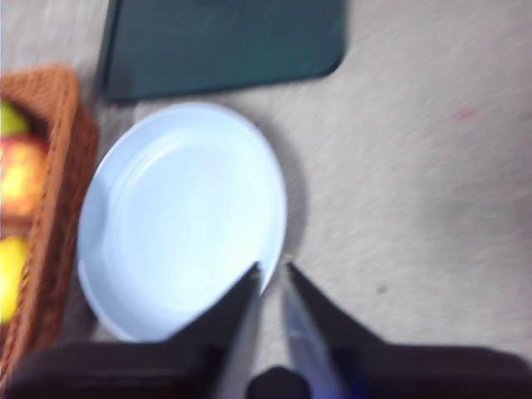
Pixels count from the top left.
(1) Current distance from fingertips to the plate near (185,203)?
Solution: Distance is 22.2 cm.
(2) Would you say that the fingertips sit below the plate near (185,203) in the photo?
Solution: Yes.
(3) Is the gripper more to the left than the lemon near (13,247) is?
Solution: No
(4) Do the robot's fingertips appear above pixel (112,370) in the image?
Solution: Yes.
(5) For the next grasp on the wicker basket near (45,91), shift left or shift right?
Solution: Left, that's it.
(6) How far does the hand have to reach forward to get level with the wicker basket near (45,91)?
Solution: Roughly 27.4 cm.
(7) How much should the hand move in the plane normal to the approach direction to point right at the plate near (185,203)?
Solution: Move the gripper 7.7 cm left and 5.1 cm down.
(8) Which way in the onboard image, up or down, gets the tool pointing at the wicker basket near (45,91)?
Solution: Up, in the camera frame.
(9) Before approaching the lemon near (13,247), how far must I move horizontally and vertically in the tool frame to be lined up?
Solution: To center the lemon near (13,247) on the tool axis, the gripper moves 22.3 cm left and 8.4 cm down.
